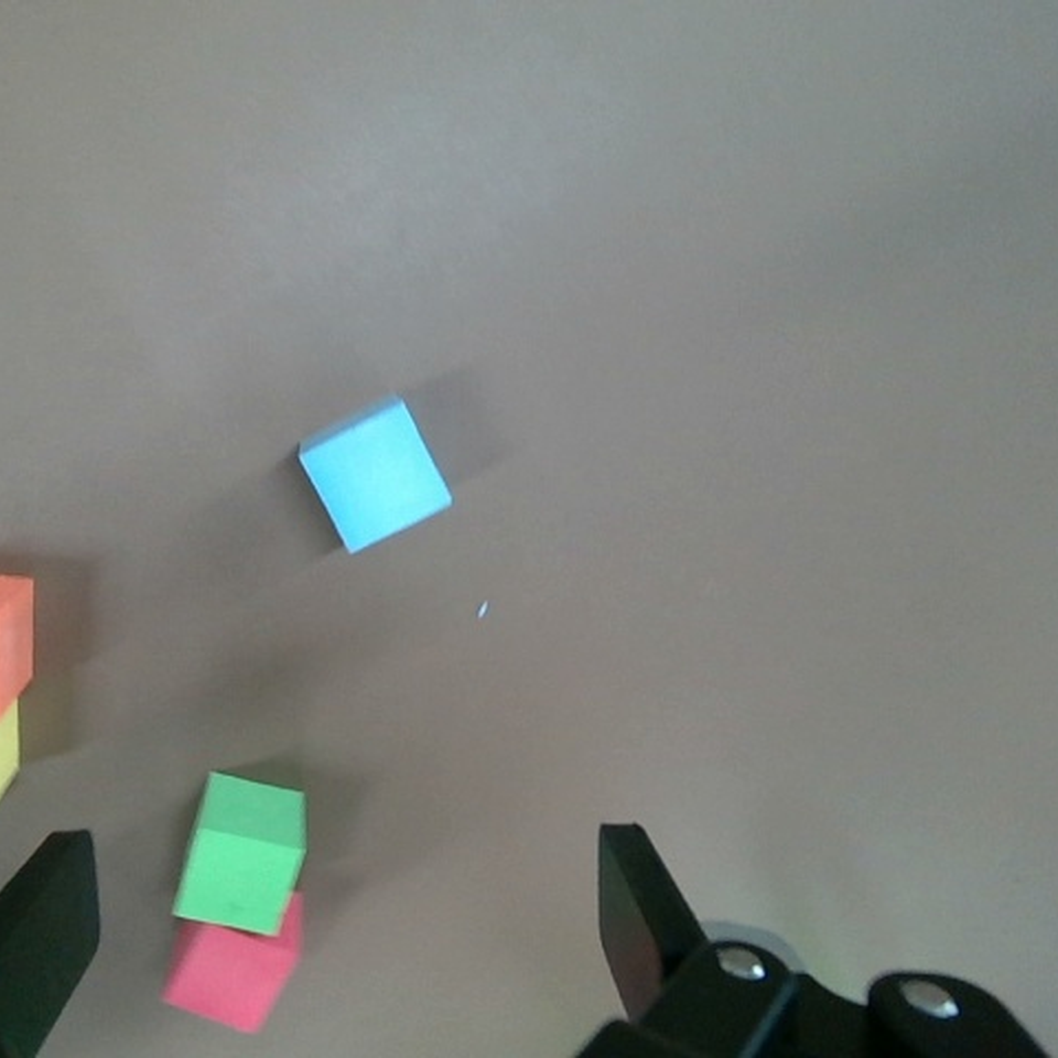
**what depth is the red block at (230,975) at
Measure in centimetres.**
Estimated at 50 centimetres.

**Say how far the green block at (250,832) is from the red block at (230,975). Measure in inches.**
About 4 inches apart.

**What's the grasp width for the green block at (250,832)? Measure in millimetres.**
Best guess: 62 millimetres.

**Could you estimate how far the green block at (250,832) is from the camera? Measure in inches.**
Somewhere near 19 inches.

